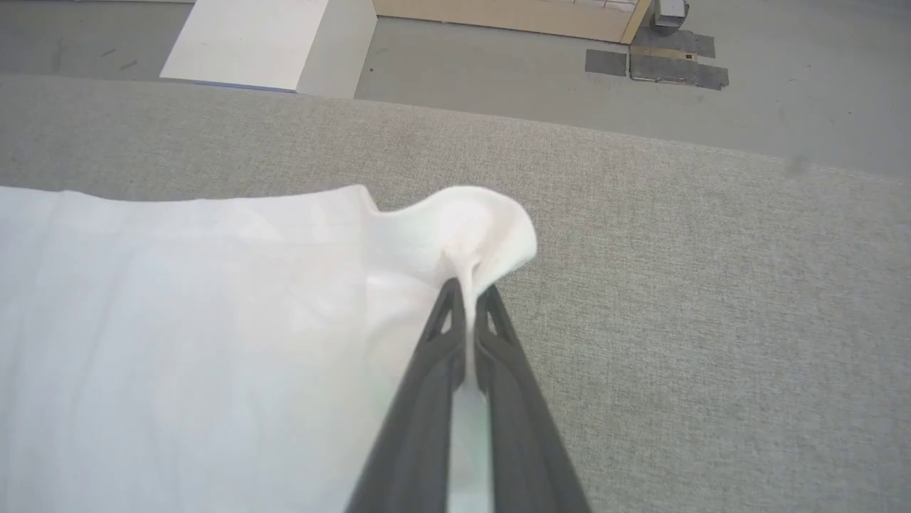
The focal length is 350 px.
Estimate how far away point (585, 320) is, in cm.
15.5
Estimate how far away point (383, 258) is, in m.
0.150
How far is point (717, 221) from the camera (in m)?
0.173
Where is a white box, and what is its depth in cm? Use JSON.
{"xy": [282, 45], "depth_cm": 48.8}
